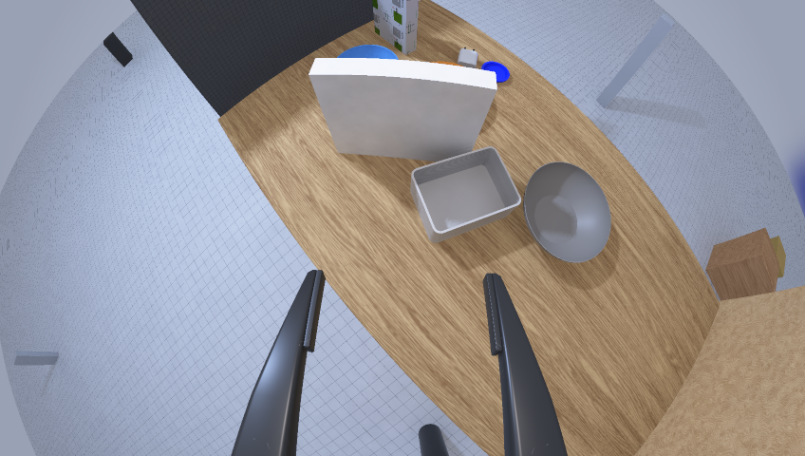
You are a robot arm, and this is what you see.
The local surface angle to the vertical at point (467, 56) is 89°.
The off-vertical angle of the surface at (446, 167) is 0°.
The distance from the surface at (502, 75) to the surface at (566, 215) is 31.4 cm.
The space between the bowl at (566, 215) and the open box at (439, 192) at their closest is 0.7 cm.
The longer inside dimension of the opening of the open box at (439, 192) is 13.2 cm.
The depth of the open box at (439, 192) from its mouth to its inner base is 5.6 cm.
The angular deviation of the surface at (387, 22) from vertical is 0°.
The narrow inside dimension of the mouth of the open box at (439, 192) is 9.4 cm.
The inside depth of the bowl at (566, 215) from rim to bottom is 4.9 cm.
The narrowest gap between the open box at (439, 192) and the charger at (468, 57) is 21.8 cm.
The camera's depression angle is 75°.
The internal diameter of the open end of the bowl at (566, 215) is 16.2 cm.
